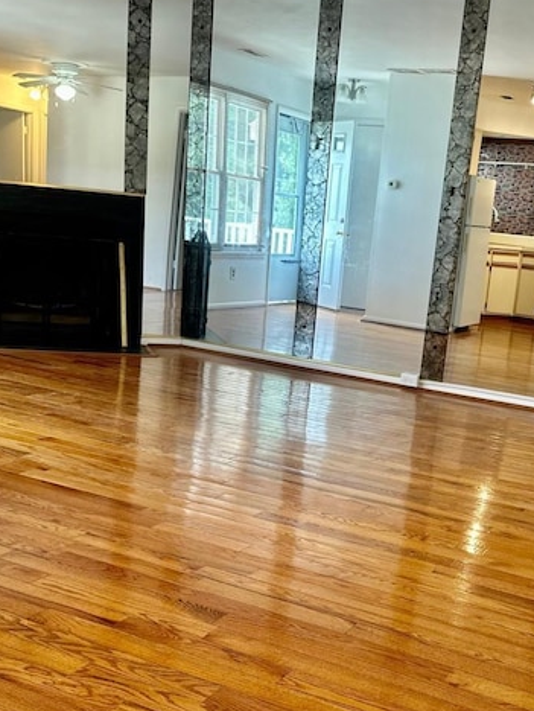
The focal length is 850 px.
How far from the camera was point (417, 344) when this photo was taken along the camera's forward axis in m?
6.21

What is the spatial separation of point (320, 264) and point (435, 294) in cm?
94

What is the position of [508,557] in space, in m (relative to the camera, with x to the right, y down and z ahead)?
(0.85, 0.71, 2.90)

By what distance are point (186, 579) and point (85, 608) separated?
340 millimetres

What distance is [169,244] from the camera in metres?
6.99

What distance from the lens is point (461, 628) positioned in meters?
2.37

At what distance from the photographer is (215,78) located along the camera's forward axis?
21.9 feet

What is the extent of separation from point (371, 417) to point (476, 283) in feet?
6.76

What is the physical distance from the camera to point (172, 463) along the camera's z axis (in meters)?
3.74

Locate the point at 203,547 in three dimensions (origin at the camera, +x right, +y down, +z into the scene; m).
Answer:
(-0.21, 0.65, 2.84)

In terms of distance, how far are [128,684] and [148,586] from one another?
54 cm

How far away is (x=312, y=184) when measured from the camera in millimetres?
6307

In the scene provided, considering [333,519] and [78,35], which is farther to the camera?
[78,35]

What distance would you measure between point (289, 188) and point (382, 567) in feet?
13.8

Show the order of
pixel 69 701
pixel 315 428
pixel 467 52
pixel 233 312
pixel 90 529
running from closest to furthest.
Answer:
pixel 69 701
pixel 90 529
pixel 315 428
pixel 467 52
pixel 233 312

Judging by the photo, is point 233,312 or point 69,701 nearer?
point 69,701

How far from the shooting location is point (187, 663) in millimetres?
2096

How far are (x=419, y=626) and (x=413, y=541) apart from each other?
0.66 metres

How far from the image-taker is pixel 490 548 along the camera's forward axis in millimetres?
2974

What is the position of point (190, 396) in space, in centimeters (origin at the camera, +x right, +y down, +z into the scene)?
(-45, 25, 511)

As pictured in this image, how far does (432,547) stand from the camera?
2962 mm

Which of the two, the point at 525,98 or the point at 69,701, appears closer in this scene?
the point at 69,701

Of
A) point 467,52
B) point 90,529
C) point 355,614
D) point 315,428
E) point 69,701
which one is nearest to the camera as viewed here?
point 69,701
